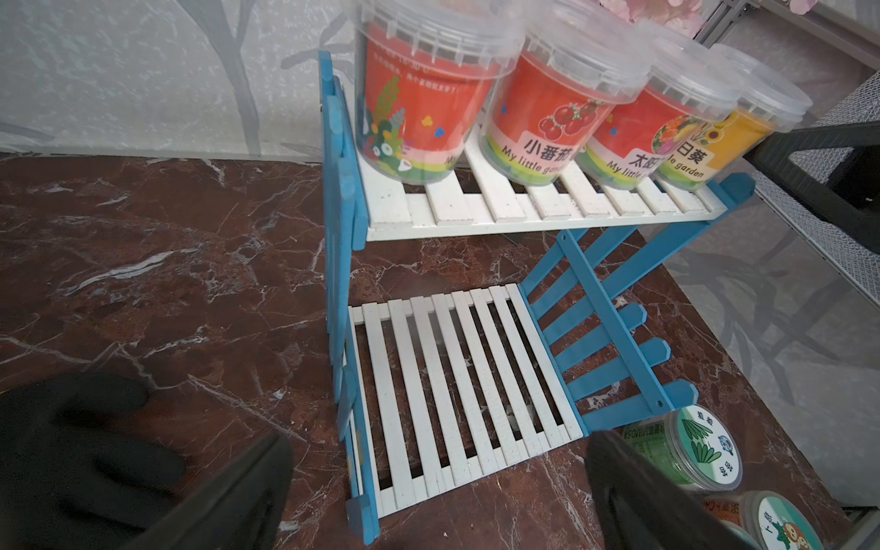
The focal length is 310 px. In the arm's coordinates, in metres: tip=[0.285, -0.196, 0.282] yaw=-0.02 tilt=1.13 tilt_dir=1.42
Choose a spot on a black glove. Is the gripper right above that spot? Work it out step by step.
Black glove: at (72, 452)
Spot straight below the gripper: (362, 498)
Error right in the image ≈ -0.237 m
Error up in the image ≈ 0.024 m
Image right, in the arm's axes = (cos(yaw), sin(yaw)) = (cos(-0.02), sin(-0.02)) = (1.000, -0.020)
Image up, in the arm's axes = (-sin(yaw), cos(yaw)) = (0.020, 1.000)
Move = error right × image right + error up × image up = -0.237 × (1.000, -0.020) + 0.024 × (0.020, 1.000) = (-0.237, 0.029) m
Target = tip + move = (0.285, -0.196) + (-0.237, 0.029) = (0.048, -0.167) m
Distance to move = √((-0.237)² + 0.029²) = 0.239 m
Lined up (within 0.02 m)? 0.239 ≥ 0.02, so no
